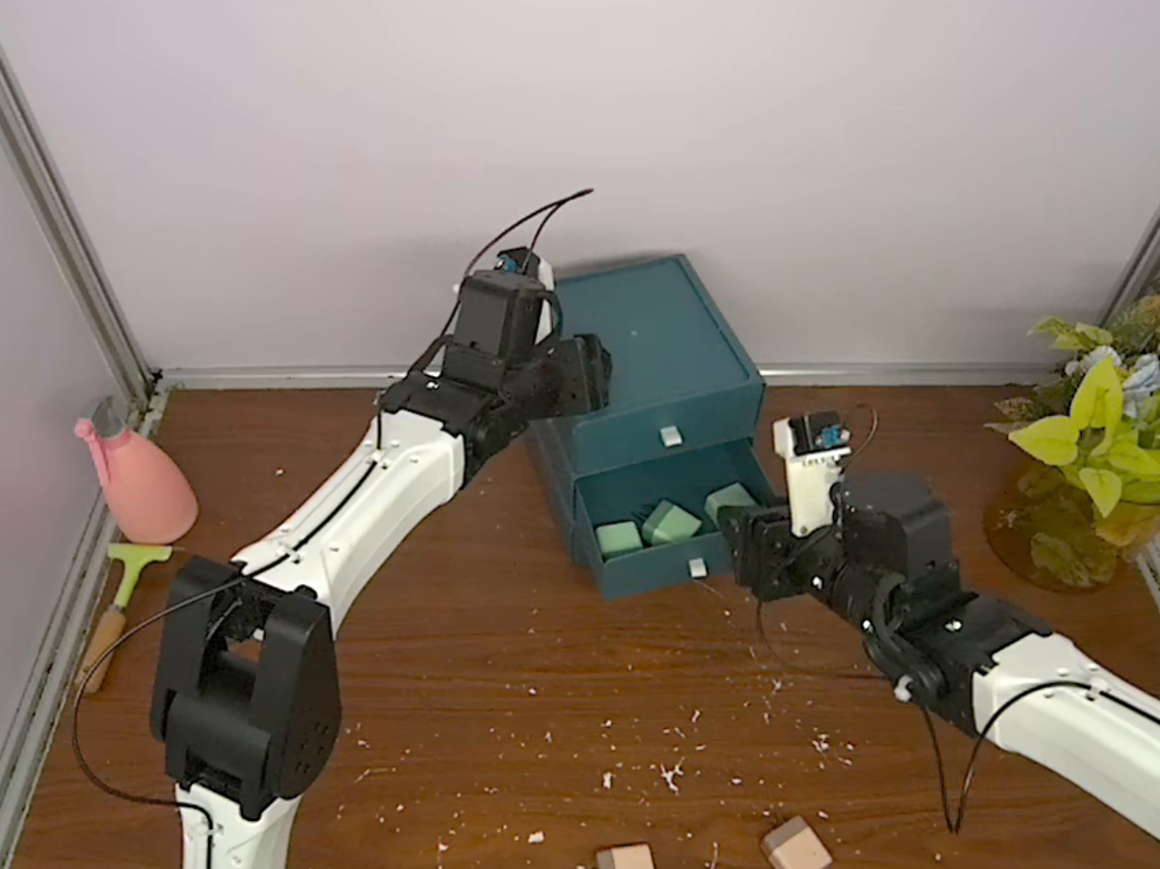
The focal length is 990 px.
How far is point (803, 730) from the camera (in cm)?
94.1
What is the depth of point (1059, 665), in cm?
57.3
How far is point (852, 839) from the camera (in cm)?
87.6
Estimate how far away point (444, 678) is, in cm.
98.1
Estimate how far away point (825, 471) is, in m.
0.741
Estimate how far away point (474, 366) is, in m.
0.742
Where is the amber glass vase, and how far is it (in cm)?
(1090, 500), 80.0 cm
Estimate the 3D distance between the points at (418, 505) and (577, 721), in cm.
38.1
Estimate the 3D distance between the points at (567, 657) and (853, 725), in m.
0.281
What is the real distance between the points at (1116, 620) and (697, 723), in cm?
46.7
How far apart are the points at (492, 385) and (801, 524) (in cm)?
25.6
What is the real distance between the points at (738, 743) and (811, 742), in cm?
6.8
